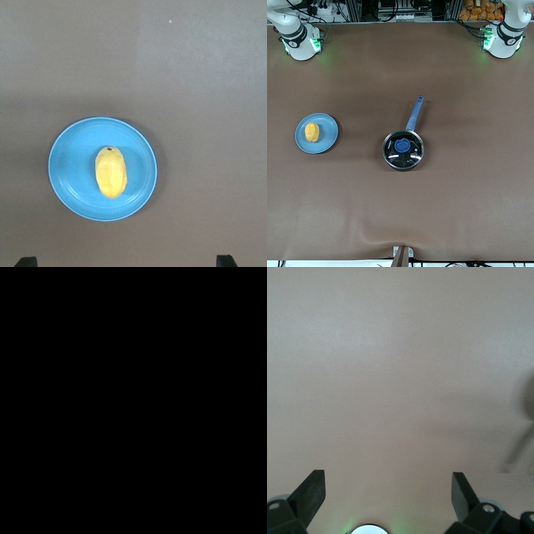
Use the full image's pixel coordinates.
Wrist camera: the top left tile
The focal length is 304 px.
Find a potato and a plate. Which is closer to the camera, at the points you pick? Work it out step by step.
Potato: at (110, 172), depth ~ 49.8 cm
Plate: at (72, 169), depth ~ 56.2 cm
Compare the depths: 49.8 < 56.2
Closer: potato
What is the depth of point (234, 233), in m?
0.59
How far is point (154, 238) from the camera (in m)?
0.60
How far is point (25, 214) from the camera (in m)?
0.60
